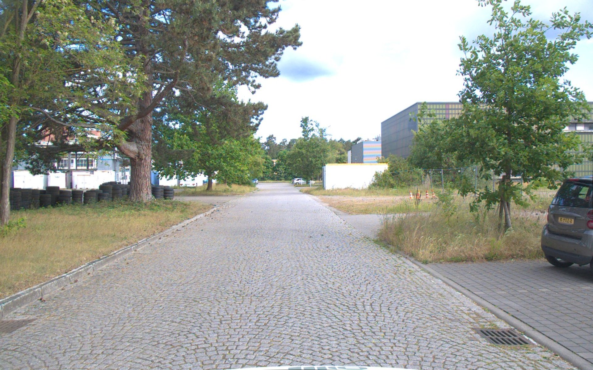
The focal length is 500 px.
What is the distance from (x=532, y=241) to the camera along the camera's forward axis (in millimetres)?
9892

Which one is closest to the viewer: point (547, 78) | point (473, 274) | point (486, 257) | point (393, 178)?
point (473, 274)

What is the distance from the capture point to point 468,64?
39.3 feet

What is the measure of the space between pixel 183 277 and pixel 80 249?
3.04 meters

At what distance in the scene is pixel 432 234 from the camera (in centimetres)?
1080

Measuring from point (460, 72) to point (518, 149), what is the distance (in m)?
3.09

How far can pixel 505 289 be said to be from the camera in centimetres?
723

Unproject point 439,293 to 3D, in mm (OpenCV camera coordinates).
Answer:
(1973, 1511, 7112)

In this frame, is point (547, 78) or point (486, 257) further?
point (547, 78)

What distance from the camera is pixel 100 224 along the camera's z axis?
13.3 metres

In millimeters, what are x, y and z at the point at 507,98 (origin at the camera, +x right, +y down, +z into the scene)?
(4660, -1799, 11268)

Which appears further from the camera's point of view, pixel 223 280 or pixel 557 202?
pixel 557 202

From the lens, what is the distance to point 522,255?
9756 millimetres

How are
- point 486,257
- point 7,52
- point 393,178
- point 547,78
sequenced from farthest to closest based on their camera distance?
point 393,178 → point 547,78 → point 7,52 → point 486,257

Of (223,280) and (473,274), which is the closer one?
(223,280)

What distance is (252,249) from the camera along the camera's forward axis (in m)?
11.1

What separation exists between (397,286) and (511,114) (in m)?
6.69

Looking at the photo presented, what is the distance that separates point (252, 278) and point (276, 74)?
1892 cm

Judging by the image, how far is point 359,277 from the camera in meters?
8.03

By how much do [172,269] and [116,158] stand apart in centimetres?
1943

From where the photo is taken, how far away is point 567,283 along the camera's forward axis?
7425 mm

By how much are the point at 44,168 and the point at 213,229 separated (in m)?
14.0

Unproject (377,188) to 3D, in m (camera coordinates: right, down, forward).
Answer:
(7.20, 0.62, 47.08)
